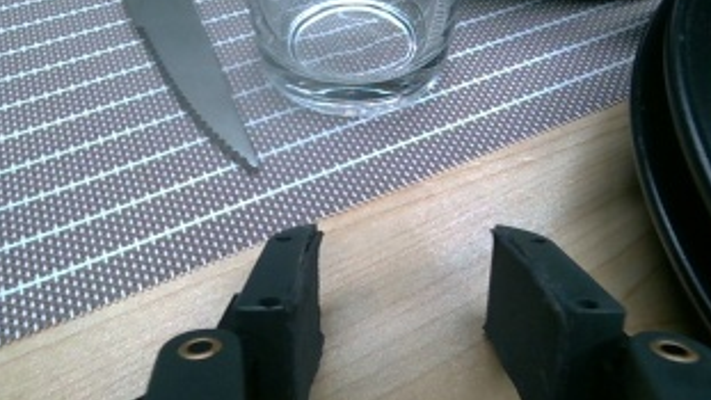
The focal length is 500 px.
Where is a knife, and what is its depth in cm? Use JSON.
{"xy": [158, 5], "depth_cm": 16.7}
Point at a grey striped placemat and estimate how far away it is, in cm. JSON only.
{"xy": [83, 197], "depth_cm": 12.7}
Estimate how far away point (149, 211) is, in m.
0.125
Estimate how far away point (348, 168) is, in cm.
13.3
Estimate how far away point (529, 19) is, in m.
0.167
